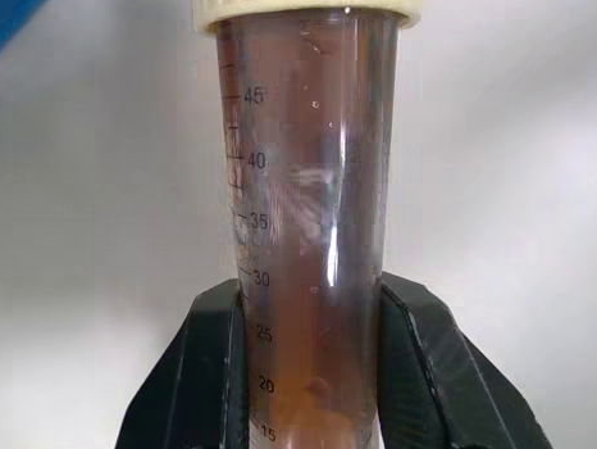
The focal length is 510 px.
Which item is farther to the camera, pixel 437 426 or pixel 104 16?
pixel 104 16

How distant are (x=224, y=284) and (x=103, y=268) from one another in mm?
59

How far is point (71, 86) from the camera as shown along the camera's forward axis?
0.419 feet

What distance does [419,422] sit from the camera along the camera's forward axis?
0.218 ft

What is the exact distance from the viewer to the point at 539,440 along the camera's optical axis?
6.0 centimetres

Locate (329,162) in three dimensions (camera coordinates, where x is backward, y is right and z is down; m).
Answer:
(-0.070, 0.004, -0.008)

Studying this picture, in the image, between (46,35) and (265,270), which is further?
(46,35)

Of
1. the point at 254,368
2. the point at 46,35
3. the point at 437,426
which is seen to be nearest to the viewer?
the point at 437,426

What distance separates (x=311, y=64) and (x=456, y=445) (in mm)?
49

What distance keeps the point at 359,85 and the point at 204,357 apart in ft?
0.139

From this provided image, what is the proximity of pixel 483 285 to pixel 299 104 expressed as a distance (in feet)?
0.328

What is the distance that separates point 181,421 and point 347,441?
0.035 meters

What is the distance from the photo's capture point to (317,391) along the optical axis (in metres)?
0.079

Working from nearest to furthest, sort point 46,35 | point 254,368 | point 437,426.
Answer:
point 437,426, point 254,368, point 46,35

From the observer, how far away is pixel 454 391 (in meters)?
0.063

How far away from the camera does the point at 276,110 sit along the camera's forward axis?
2.71 inches

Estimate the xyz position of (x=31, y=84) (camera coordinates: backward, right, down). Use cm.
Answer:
(-12.6, -6.9, -3.6)

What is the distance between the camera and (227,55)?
0.234 ft

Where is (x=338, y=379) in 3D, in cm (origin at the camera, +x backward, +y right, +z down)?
(-8.0, 0.6, 2.4)

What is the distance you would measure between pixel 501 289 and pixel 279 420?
0.090 metres

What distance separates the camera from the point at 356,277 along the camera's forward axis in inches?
3.02

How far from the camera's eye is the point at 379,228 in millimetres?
80

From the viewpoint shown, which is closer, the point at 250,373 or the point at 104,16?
the point at 250,373
